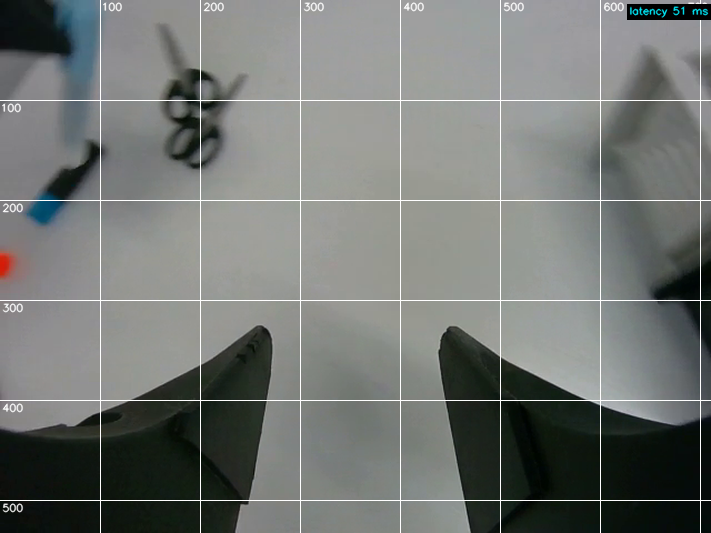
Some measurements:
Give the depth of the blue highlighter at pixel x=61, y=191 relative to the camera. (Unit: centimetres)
45.9
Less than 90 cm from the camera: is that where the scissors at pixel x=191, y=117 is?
Yes
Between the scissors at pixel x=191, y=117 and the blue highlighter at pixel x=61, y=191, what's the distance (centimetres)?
16.0
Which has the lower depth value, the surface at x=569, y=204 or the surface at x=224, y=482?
surface at x=224, y=482
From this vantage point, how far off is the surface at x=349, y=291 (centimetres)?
36.2
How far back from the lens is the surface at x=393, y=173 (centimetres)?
38.4
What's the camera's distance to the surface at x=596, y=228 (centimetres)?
33.0
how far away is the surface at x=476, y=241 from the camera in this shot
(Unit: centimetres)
34.9
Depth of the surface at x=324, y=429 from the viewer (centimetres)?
33.4
